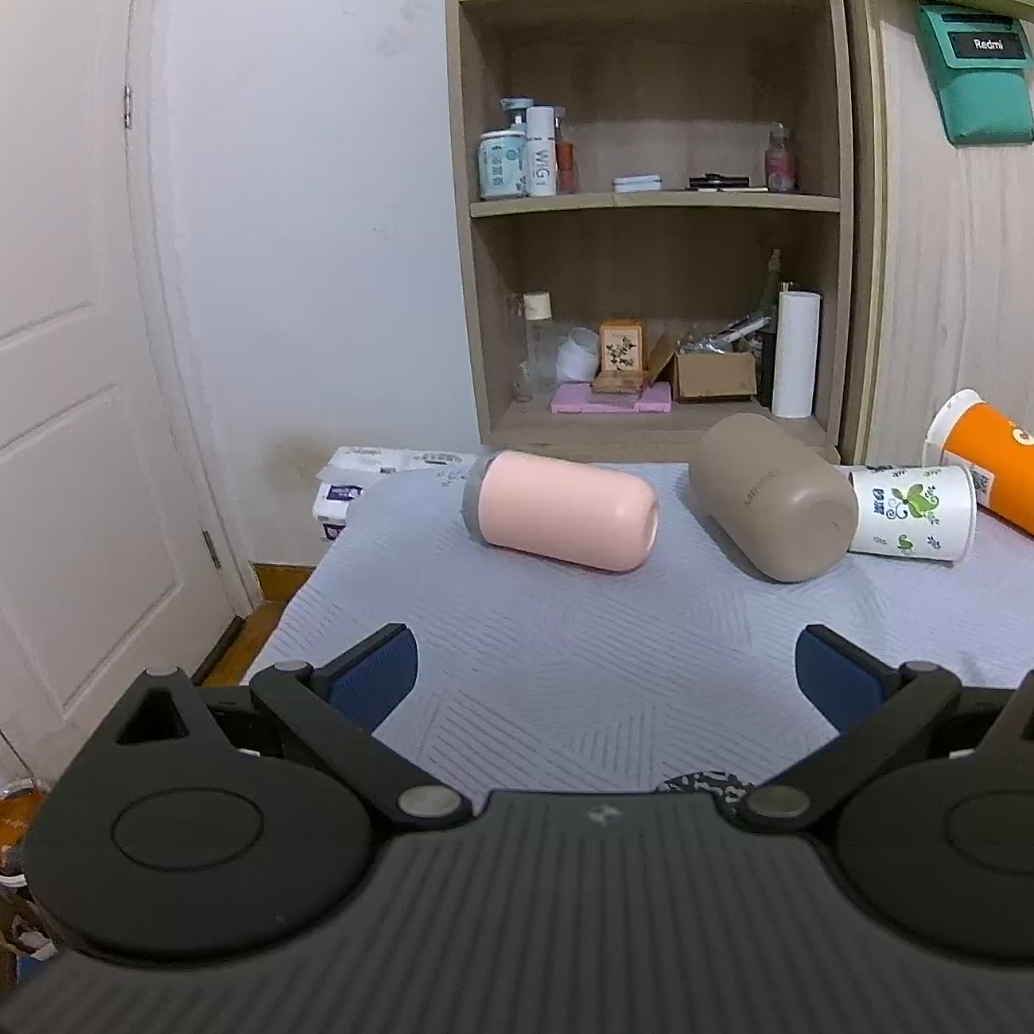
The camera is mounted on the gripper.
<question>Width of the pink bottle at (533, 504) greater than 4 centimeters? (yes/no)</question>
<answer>Yes</answer>
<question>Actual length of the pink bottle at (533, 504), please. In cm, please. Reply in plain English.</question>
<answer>Measured end to end, the pink bottle at (533, 504) is approximately 12.1 centimeters.</answer>
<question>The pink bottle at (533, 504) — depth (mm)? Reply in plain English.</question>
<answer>Seen from the camera, the pink bottle at (533, 504) lies at a depth of 356 millimeters.</answer>
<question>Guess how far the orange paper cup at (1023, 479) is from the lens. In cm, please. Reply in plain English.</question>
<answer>Looking through the camera, the orange paper cup at (1023, 479) is about 36.3 centimeters away.</answer>
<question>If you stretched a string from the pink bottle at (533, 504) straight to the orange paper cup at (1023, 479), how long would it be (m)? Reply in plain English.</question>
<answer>Taking depth into account, the pink bottle at (533, 504) and the orange paper cup at (1023, 479) are 0.359 meters apart.</answer>
